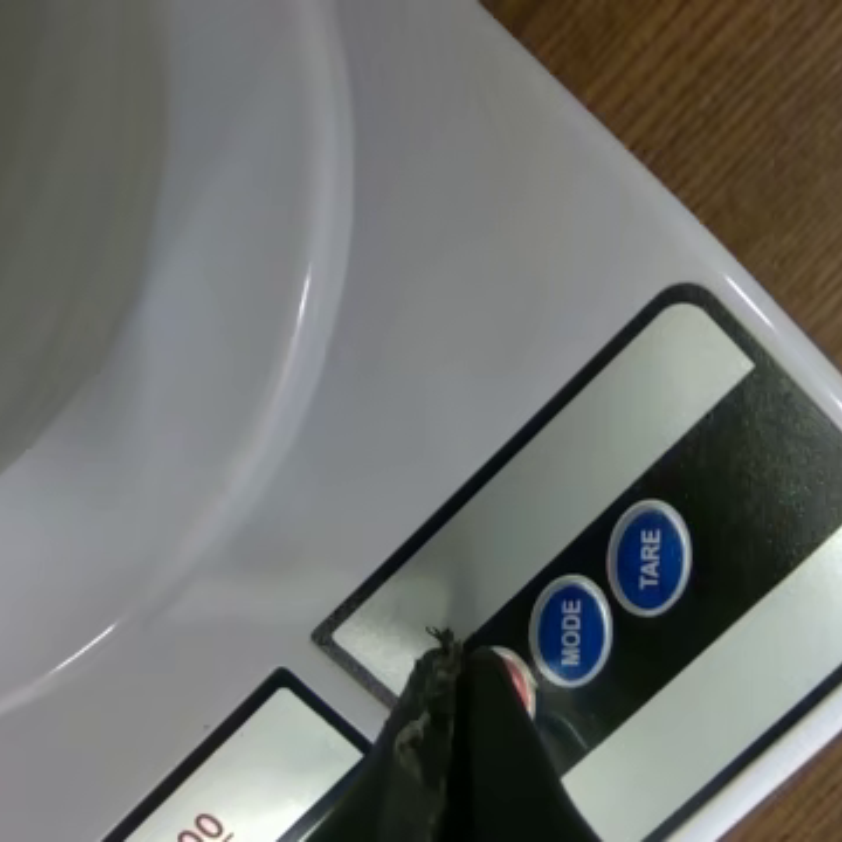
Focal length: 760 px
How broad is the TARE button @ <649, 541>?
1.1 cm
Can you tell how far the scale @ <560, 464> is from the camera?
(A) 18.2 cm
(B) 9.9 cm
B
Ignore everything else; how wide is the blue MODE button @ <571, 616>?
1.1 cm
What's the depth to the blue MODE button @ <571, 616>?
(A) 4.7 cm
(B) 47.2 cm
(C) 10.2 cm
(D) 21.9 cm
C
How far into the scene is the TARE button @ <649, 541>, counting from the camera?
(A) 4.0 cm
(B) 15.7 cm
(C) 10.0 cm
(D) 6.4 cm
C
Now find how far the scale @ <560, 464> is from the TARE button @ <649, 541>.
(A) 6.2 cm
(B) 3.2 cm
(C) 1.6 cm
C
